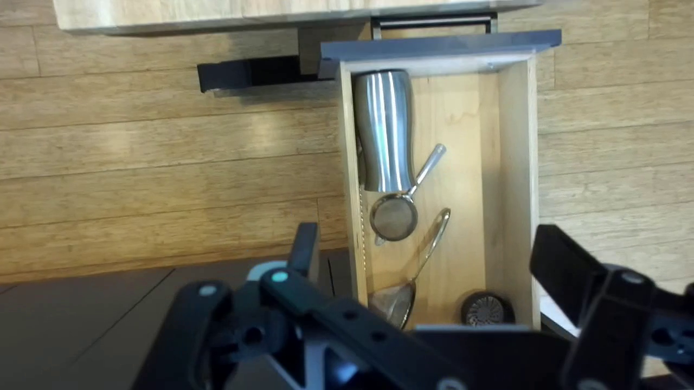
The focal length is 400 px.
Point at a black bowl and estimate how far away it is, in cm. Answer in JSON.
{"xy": [484, 310], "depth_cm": 64.9}
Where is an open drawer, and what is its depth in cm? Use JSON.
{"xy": [518, 179], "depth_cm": 60.5}
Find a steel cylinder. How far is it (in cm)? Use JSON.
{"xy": [385, 129], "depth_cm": 57.2}
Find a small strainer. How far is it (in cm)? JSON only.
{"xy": [393, 218], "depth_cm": 62.9}
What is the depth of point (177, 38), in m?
1.246
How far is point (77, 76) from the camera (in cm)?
123.9
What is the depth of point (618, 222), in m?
1.297
